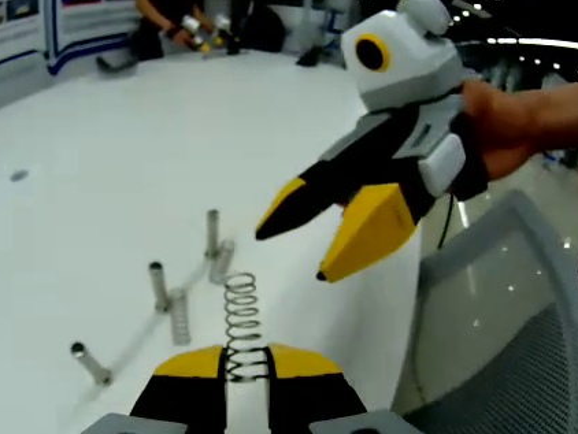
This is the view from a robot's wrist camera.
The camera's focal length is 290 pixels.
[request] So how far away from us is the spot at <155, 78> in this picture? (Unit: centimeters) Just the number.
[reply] 82.9
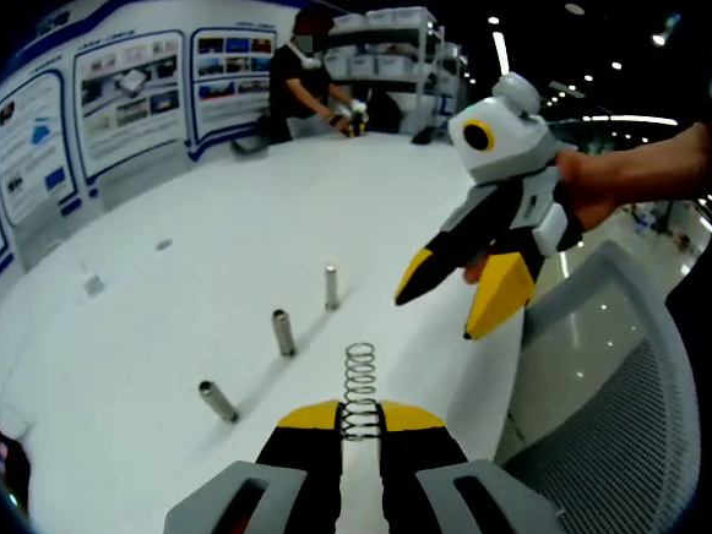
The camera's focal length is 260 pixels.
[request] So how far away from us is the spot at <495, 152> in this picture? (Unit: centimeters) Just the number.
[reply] 15.6
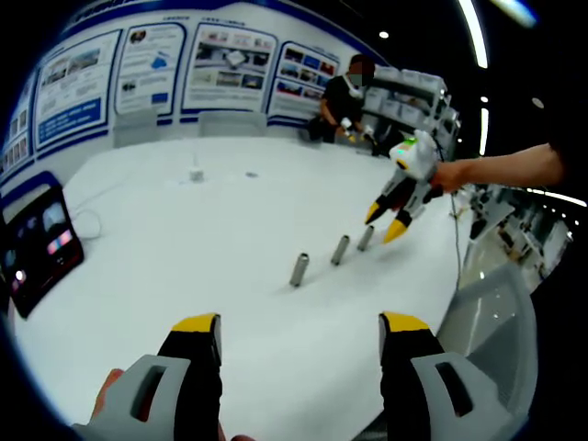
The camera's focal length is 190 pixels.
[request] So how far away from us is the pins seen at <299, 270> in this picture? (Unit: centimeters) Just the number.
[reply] 25.0
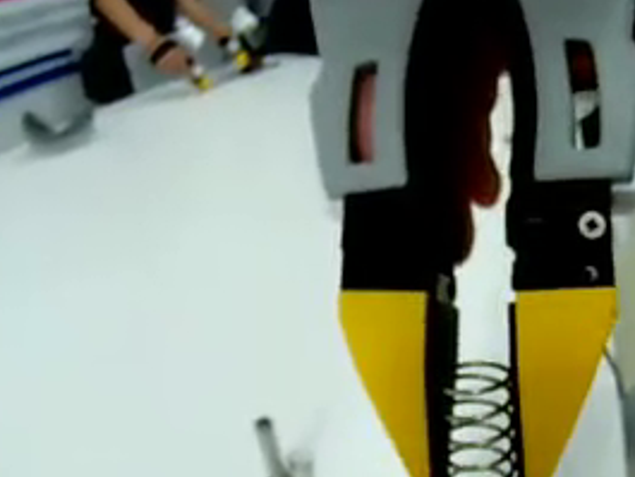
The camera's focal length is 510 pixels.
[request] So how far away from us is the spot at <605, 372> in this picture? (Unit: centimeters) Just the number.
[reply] 35.3
